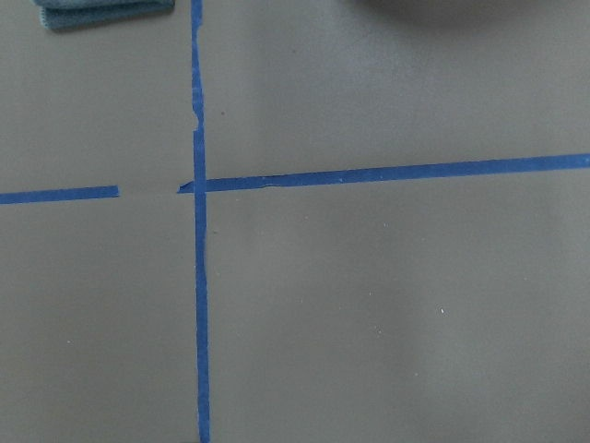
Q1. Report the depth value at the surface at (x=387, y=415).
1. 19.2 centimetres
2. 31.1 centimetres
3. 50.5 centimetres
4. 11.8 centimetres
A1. 2

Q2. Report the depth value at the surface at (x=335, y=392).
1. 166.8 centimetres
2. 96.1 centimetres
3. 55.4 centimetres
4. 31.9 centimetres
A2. 4

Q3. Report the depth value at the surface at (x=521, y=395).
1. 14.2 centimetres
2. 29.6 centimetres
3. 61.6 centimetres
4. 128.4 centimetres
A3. 2

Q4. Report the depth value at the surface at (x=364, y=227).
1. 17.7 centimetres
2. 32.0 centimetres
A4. 2

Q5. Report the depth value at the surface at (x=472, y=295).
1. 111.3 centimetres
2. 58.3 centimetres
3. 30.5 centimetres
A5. 3

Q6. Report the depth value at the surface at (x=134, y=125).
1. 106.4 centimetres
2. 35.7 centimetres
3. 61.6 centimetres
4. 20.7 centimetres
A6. 2

